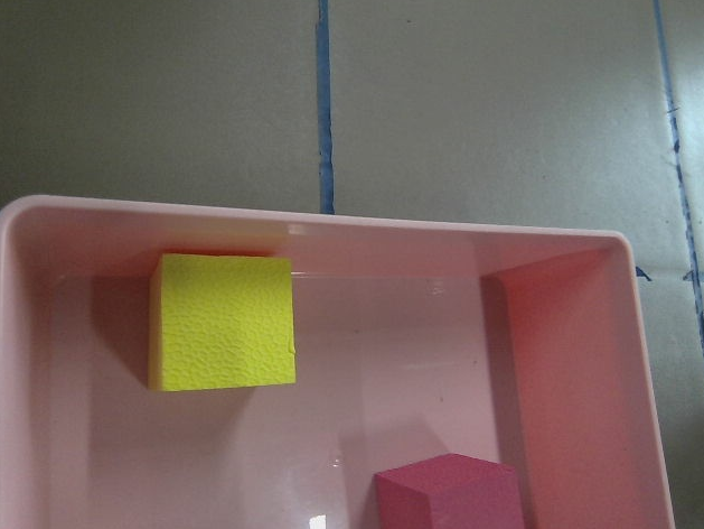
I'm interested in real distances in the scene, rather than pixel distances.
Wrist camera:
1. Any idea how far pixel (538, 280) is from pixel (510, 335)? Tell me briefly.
~0.048 m
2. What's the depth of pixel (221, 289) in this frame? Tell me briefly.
Roughly 0.244 m from the viewpoint.
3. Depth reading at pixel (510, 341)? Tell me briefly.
Close to 0.392 m.
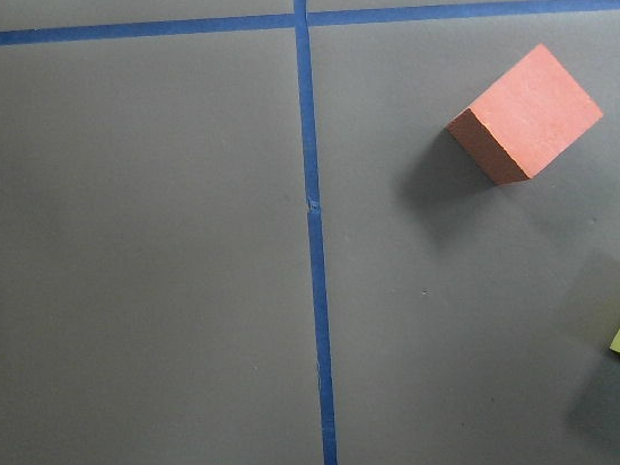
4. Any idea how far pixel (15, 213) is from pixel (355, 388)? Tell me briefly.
~0.274 m
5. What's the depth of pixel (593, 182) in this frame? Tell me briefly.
Roughly 0.385 m from the viewpoint.
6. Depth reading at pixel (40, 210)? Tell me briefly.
Close to 0.375 m.
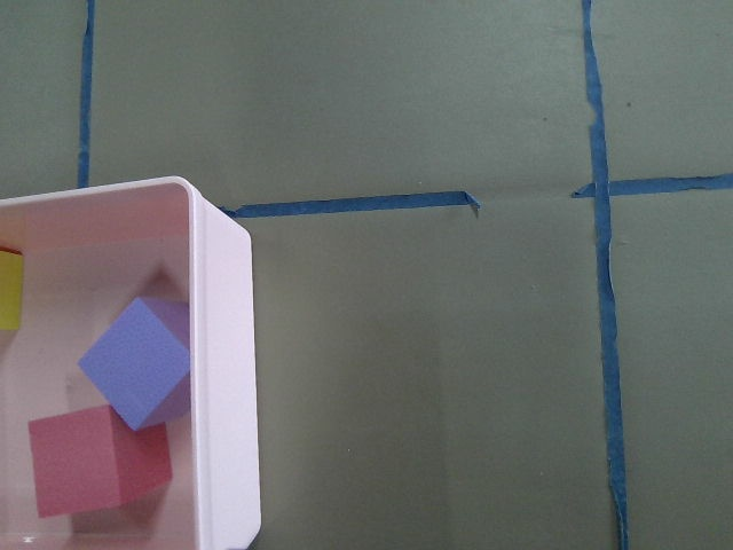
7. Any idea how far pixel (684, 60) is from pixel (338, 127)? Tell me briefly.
~0.243 m
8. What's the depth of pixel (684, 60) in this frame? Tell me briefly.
Roughly 0.358 m from the viewpoint.
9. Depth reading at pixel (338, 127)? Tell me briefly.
Close to 0.398 m.
